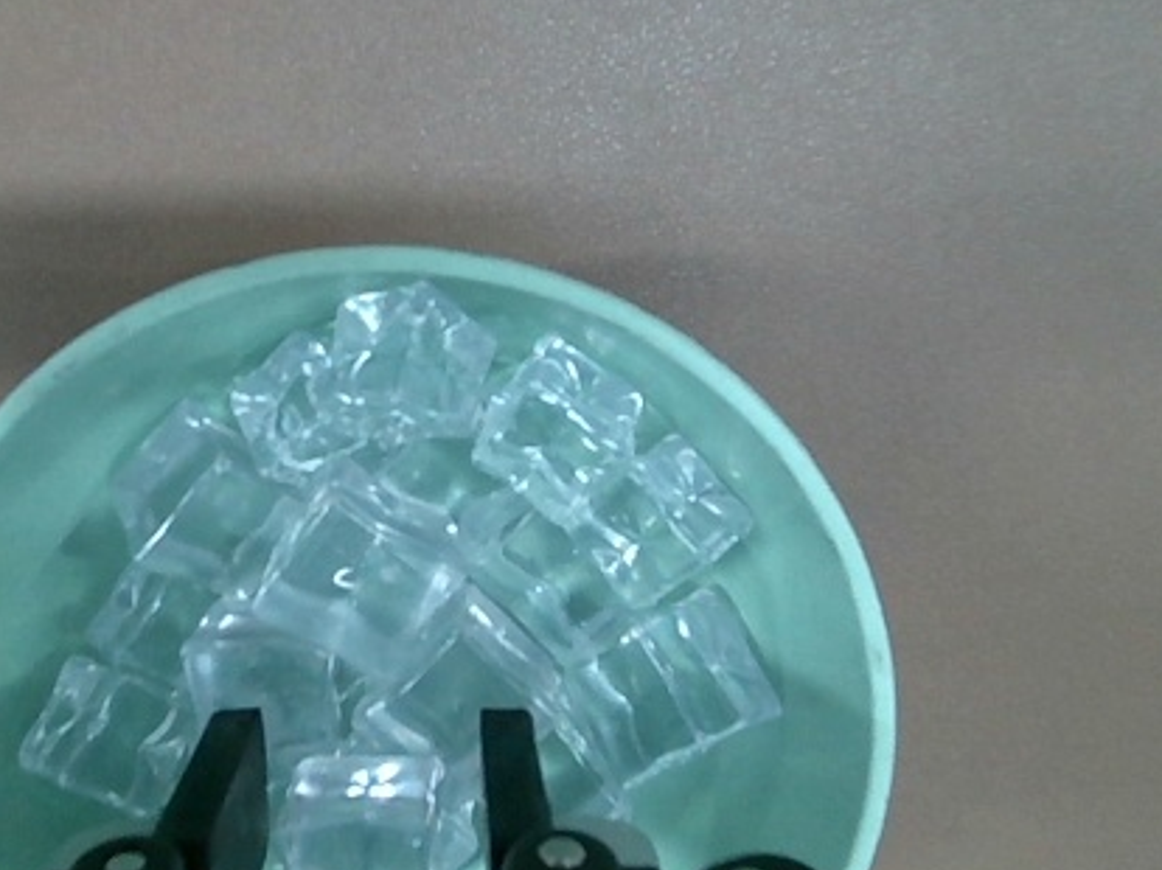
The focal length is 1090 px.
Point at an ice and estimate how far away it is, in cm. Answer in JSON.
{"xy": [363, 818], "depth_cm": 15.7}
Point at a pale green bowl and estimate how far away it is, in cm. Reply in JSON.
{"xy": [15, 554], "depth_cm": 15.4}
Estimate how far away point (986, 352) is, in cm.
18.6
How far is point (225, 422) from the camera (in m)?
0.166
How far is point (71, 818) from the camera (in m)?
0.168
